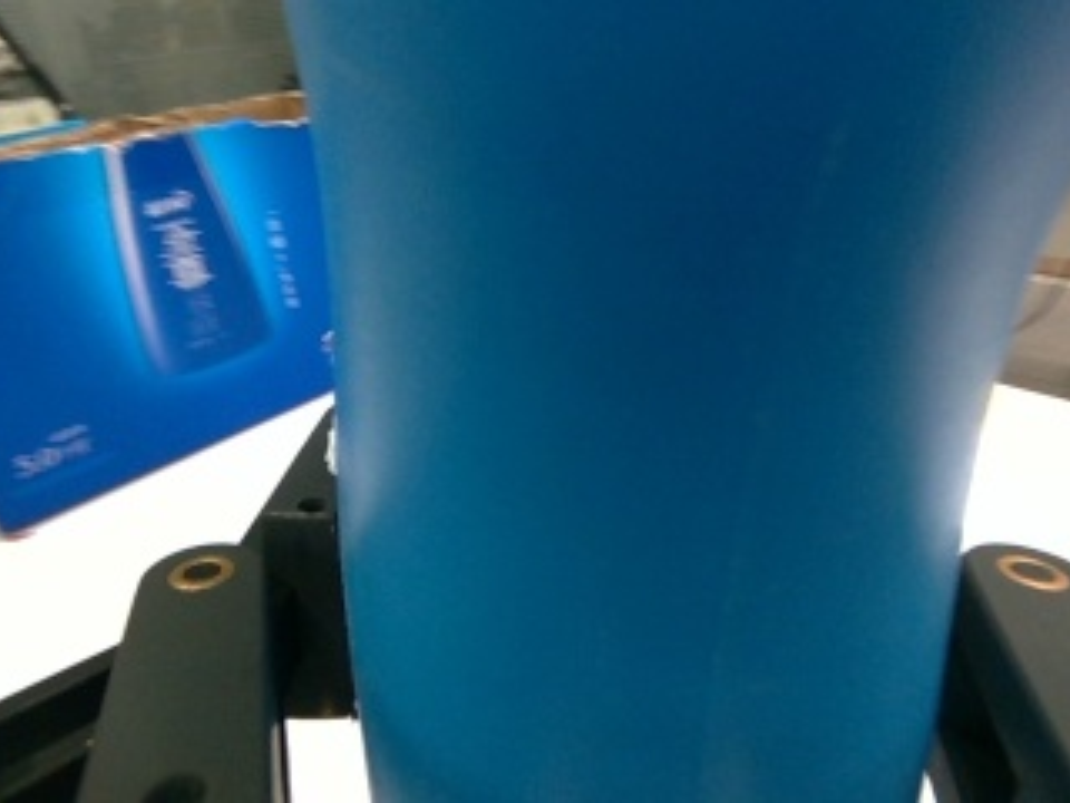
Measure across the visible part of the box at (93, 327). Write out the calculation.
Actual size ≈ 16.7 cm
Opposite edges: (55, 141), (125, 478)
Size in the image = √((125 − 55)² + (478 − 141)²) = 344 px
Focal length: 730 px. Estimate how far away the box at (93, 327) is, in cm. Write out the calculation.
Depth = focal length × actual size / size in the image = 730 × 16.7 / 344 = 35.4 cm
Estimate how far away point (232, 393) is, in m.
0.407
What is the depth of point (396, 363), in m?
0.053
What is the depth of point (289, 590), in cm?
8.0
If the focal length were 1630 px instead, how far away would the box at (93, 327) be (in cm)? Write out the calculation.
Depth = focal length × actual size / size in the image = 1630 × 16.7 / 344 = 79.1 cm
